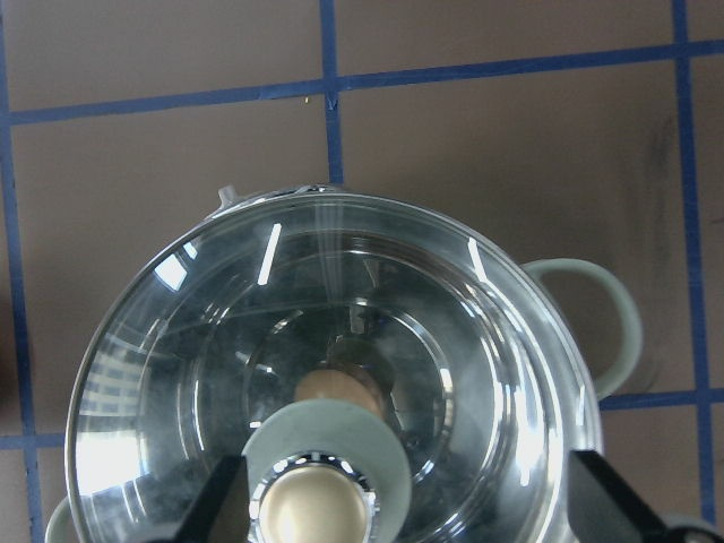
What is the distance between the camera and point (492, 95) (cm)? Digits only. 36.3
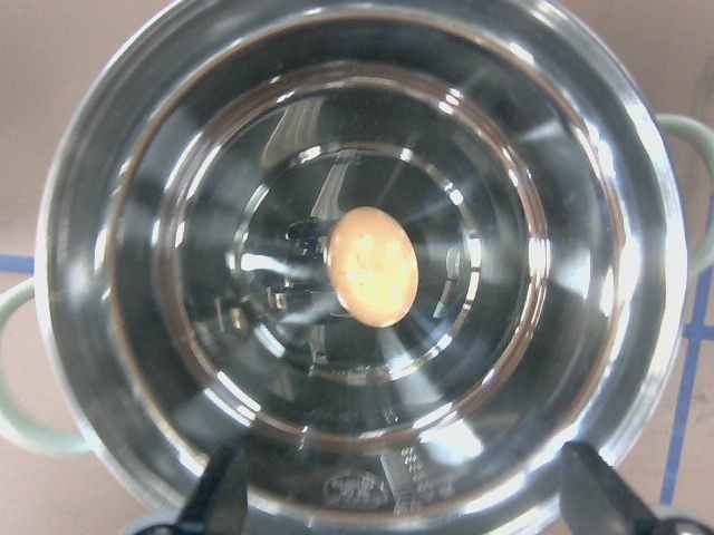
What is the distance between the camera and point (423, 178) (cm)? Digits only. 28.1
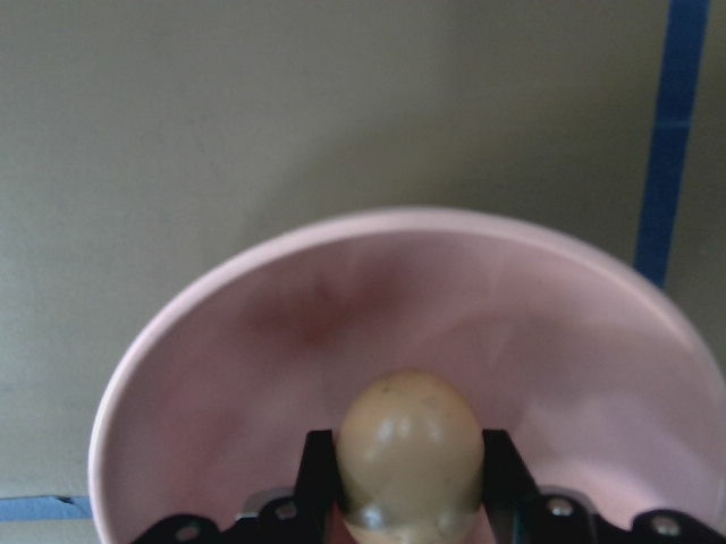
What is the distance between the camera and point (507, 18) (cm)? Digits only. 12.6
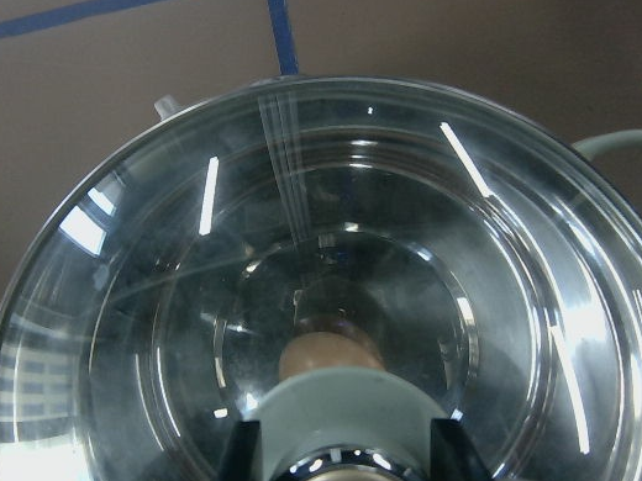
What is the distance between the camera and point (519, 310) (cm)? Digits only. 26.1
